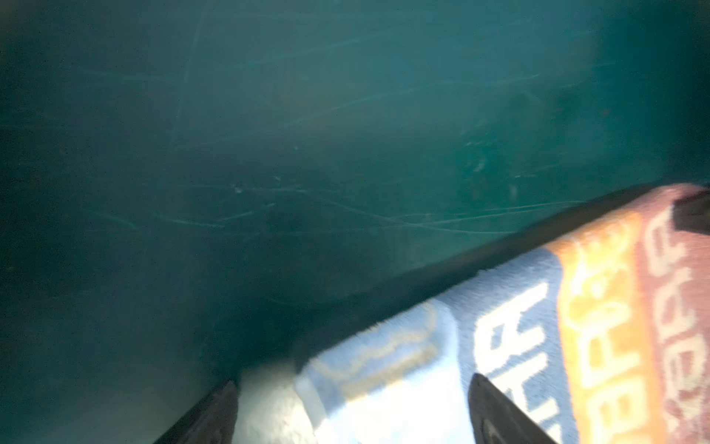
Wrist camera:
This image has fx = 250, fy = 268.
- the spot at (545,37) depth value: 125 millimetres
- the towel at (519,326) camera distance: 118 millimetres
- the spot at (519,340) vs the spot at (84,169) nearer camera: the spot at (84,169)
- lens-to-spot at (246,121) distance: 94 millimetres
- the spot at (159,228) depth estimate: 89 millimetres
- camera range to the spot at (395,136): 109 millimetres
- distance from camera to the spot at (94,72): 82 millimetres
